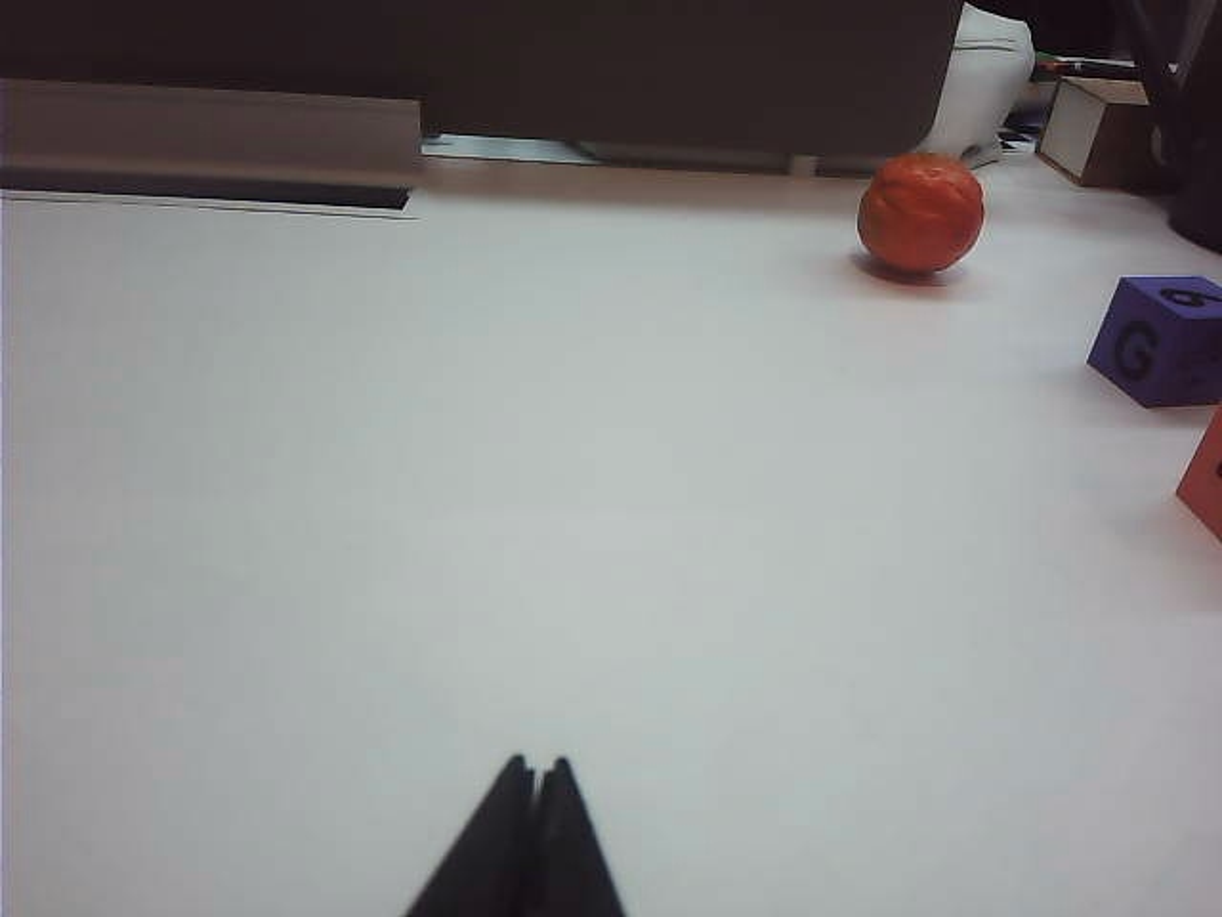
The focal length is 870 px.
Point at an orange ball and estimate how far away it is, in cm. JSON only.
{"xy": [923, 201], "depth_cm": 53.9}
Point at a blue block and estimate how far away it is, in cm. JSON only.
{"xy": [1156, 348], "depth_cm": 44.2}
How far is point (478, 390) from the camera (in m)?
0.426
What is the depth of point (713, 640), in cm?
29.7
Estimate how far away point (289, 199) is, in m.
0.633
